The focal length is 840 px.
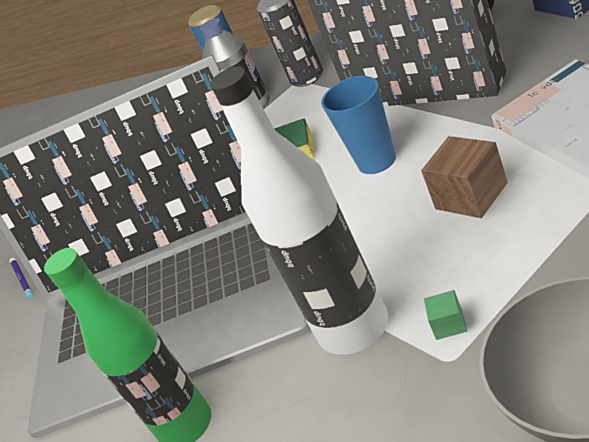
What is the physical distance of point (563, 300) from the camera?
0.719m

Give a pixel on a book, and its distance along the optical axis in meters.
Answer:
(575, 121), 0.919 meters

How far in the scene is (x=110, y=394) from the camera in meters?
0.884

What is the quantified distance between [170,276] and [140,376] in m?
0.263

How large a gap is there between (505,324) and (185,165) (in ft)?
1.455

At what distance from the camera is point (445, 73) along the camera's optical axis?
1.044m

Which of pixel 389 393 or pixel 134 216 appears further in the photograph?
pixel 134 216

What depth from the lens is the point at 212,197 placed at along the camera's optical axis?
1013 mm

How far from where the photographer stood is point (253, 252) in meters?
0.971

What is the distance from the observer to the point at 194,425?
2.629 feet

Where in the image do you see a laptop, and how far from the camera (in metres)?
[139,235], 1.028 metres

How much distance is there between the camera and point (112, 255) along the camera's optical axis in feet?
3.403

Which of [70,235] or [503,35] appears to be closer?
[70,235]

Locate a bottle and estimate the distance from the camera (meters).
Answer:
(302, 225), 0.717 meters

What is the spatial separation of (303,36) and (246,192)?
536mm

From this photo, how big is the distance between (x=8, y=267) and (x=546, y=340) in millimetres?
768

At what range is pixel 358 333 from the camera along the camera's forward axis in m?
0.801

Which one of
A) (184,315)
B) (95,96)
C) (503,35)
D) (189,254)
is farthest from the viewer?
(95,96)

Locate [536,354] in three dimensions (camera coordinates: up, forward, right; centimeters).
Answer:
(-11.3, 71.9, 20.5)

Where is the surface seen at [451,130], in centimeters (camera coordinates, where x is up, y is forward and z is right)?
(10.9, 102.2, 19.0)

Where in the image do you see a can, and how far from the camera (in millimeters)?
(290, 38), 1186 millimeters
